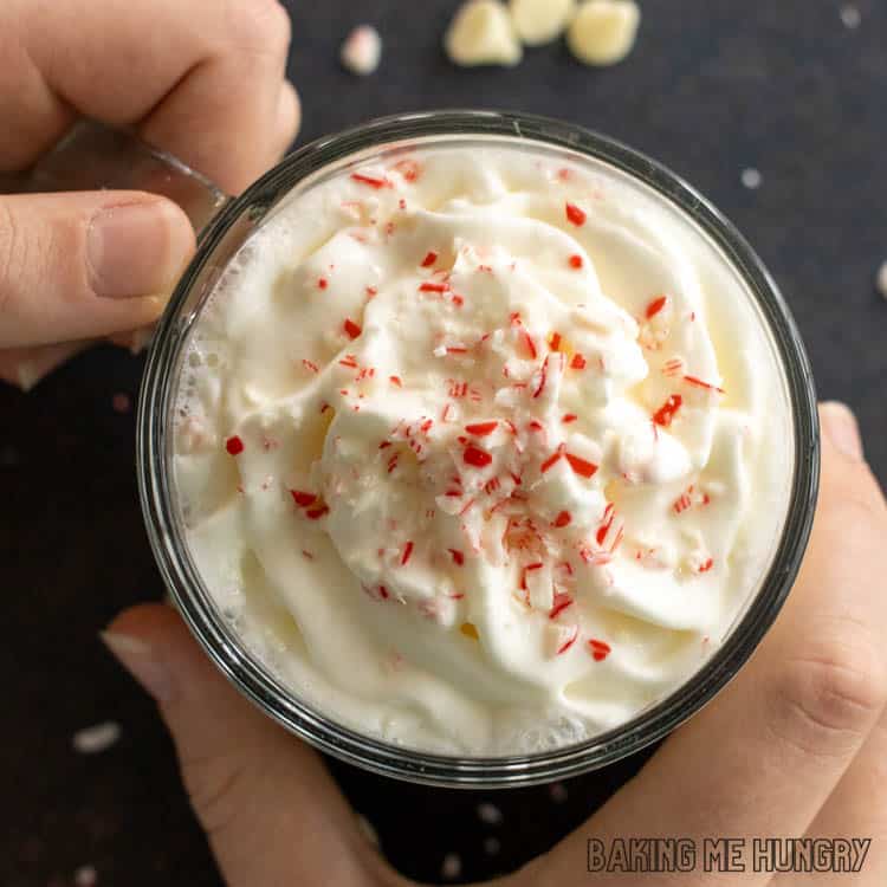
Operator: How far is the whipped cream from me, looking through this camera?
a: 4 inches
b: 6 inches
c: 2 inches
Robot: b
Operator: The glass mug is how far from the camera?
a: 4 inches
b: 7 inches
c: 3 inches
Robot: b
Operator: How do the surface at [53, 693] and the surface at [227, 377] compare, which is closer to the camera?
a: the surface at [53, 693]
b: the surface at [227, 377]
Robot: b
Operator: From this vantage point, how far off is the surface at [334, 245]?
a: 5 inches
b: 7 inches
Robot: b
